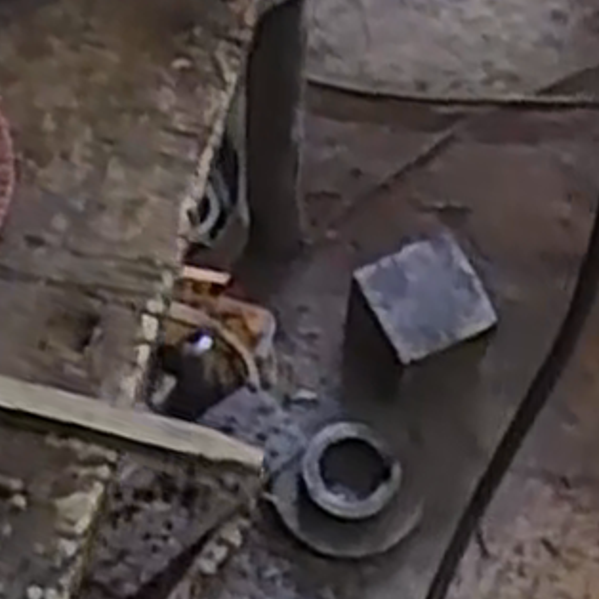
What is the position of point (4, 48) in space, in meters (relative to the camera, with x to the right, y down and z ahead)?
(-0.097, -0.082, 0.496)

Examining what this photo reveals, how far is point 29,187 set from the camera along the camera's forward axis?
0.47 meters

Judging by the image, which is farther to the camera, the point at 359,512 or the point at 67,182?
the point at 359,512

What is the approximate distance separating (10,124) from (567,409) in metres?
0.93

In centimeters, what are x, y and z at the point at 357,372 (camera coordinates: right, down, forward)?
(5.2, 6.5, 134.1)

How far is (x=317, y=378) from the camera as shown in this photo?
4.572 ft

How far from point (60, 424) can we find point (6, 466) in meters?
0.02

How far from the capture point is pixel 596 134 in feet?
4.80

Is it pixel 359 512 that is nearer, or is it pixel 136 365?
pixel 136 365

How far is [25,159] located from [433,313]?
84.7cm

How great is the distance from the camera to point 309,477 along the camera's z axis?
1.27 meters

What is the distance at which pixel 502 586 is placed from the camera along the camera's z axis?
1310 mm

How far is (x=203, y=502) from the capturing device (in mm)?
1132

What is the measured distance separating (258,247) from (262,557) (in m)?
0.29

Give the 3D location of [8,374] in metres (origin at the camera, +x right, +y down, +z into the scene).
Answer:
(-0.085, 0.022, 0.446)

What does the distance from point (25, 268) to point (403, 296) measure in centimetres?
85.2

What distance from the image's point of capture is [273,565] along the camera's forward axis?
4.244 feet

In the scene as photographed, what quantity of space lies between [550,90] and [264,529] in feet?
1.72

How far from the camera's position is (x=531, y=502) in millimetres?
1327

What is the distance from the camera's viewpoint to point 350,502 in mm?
1286

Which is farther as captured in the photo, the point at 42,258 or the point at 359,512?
the point at 359,512
